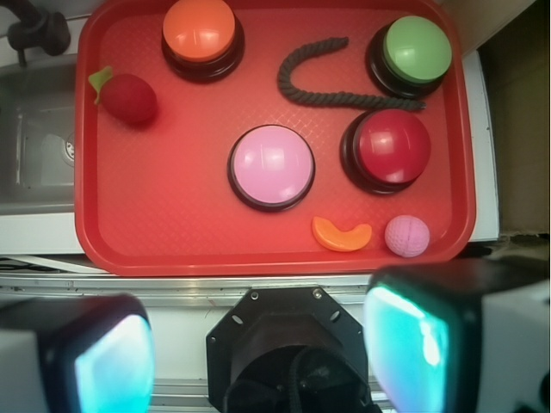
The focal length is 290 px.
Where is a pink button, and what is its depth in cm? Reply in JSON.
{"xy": [271, 166], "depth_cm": 26.2}
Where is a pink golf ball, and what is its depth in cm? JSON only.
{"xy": [406, 236], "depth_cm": 25.9}
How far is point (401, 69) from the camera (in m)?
0.27
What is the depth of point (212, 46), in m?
0.27
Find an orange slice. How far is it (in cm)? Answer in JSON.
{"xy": [341, 236], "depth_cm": 28.3}
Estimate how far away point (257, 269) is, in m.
0.28
